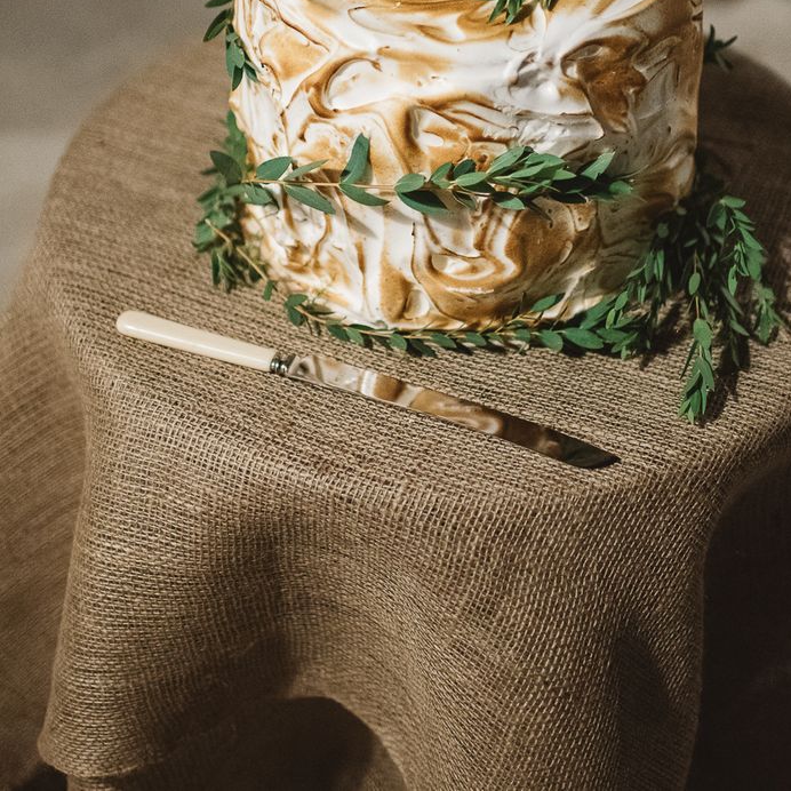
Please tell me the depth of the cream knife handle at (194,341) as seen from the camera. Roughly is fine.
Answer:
It's 35 inches away.
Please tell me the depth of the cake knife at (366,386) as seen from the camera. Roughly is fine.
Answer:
It's 34 inches away.
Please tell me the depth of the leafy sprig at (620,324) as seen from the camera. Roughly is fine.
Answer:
It's 35 inches away.
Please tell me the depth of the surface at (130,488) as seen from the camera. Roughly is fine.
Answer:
It's 34 inches away.
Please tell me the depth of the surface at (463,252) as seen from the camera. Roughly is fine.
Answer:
It's 33 inches away.
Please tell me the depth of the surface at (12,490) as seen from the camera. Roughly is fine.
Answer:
It's 40 inches away.
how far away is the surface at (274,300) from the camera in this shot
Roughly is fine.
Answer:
37 inches from the camera.
